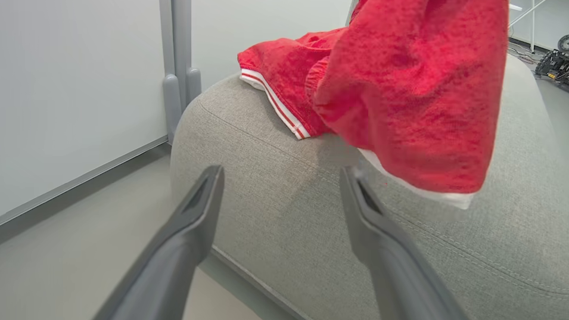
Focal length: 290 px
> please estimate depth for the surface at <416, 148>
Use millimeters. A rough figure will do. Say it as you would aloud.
one hundred seventy-seven millimetres
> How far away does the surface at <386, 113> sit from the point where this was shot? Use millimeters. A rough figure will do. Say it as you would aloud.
one hundred seventy-four millimetres
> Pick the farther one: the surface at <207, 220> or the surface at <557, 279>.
the surface at <557, 279>
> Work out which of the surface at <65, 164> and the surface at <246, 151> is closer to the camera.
the surface at <246, 151>
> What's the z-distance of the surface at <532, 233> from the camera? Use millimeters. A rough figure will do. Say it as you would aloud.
two hundred ninety millimetres
